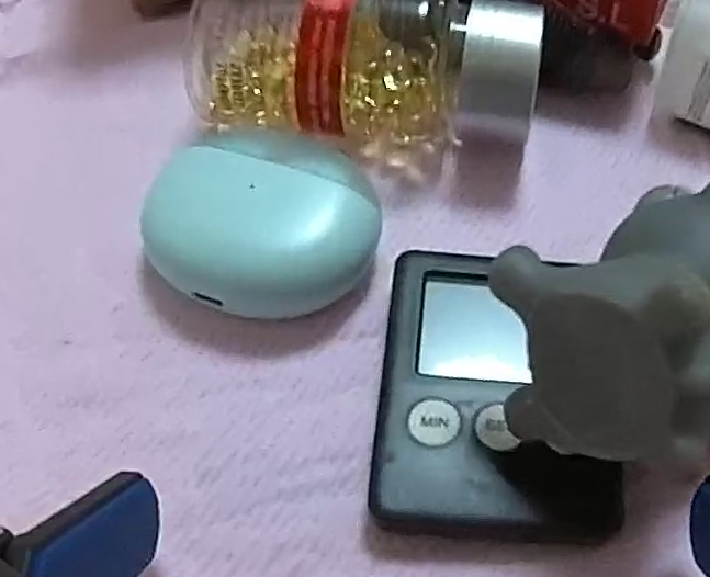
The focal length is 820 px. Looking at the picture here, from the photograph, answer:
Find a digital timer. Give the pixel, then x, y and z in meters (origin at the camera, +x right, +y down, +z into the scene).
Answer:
(475, 402), at (0.025, 0.024, 0.169)

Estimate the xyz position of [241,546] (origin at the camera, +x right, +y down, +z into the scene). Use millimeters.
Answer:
(-24, 53, 163)

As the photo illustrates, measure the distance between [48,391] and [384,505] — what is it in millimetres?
87

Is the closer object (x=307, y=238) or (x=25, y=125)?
(x=307, y=238)

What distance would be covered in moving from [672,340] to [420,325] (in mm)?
69

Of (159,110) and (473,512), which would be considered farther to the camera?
(159,110)

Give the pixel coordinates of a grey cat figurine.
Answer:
[667, 319]

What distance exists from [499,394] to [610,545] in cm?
4.0

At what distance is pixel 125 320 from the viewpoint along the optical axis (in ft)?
0.65

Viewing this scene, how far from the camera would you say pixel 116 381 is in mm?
188

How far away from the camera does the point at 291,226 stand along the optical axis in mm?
189

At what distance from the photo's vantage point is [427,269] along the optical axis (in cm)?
19.1

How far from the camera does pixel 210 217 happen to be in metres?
0.19

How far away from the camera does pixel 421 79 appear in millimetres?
202

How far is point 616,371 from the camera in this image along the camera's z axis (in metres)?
0.13

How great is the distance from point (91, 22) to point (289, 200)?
136mm

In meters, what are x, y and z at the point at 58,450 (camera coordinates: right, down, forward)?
(-0.068, 0.037, 0.177)

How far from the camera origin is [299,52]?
0.20 m

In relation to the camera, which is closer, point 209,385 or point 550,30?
point 209,385
